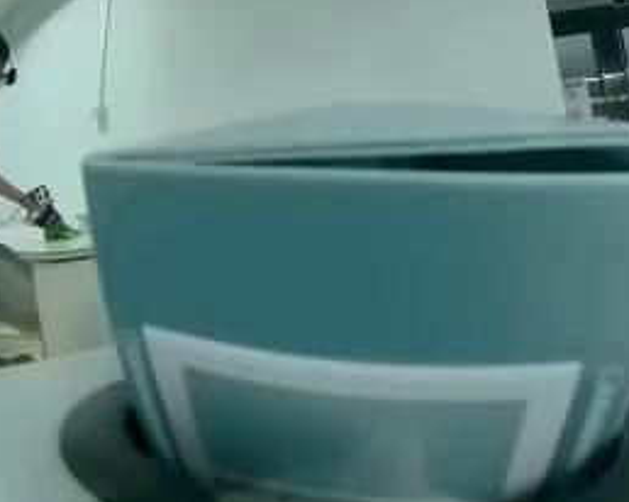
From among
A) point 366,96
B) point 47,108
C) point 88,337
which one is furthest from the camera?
point 47,108

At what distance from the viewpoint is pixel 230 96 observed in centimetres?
118.9

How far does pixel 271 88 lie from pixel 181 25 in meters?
0.573

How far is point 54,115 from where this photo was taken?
74.23 inches

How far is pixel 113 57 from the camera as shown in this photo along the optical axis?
4.997 ft

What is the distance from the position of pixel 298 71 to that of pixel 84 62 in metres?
1.422

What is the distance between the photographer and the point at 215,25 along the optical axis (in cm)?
117.7

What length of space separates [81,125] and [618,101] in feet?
13.212

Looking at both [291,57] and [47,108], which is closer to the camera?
[291,57]

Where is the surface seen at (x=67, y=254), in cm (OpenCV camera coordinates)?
(-78.8, 4.8, 111.5)

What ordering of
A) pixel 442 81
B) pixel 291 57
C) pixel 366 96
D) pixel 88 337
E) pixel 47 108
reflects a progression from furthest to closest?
1. pixel 47 108
2. pixel 88 337
3. pixel 291 57
4. pixel 366 96
5. pixel 442 81

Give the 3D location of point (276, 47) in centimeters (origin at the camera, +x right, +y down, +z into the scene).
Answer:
(-13.9, -64.3, 106.3)

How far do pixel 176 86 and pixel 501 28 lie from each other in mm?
1188

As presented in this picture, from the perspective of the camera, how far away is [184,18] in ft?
4.118

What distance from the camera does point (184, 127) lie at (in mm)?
1327

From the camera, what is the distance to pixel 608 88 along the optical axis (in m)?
2.410

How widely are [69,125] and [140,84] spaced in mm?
690

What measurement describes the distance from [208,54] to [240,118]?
30.5 centimetres

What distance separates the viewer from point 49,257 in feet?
3.541

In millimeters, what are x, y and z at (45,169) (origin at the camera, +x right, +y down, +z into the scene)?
(-1654, -397, 2006)

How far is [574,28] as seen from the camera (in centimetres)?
239.5

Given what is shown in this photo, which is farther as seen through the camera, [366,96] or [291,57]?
[291,57]

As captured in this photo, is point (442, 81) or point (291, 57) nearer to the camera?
point (442, 81)
